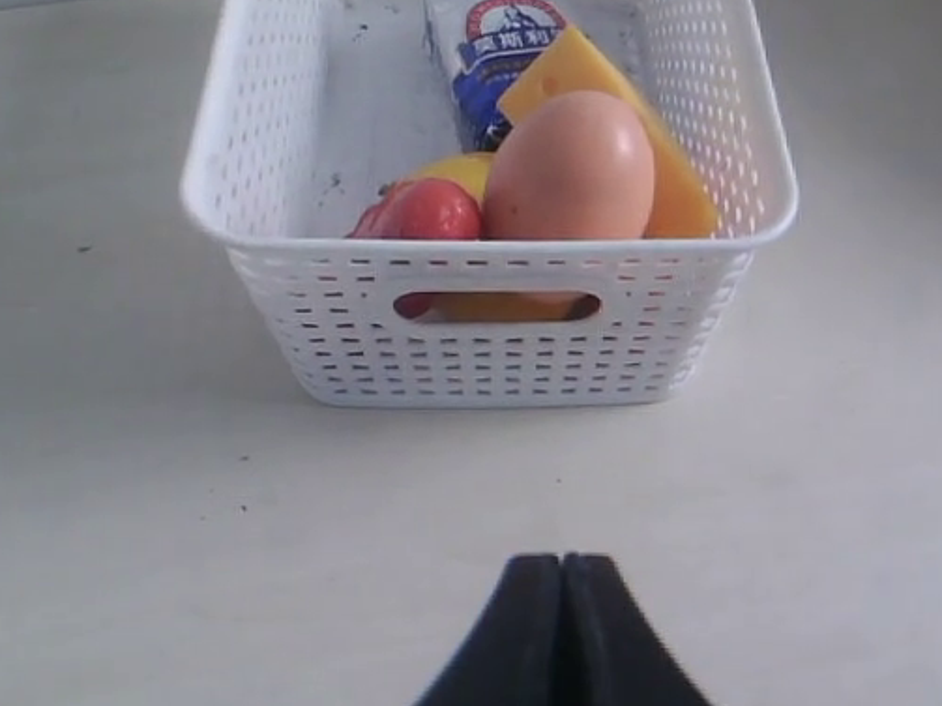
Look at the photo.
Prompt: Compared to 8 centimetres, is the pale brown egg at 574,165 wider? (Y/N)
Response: N.

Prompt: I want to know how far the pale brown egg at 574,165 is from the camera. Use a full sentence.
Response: The pale brown egg at 574,165 appears at a camera distance of 22.0 centimetres.

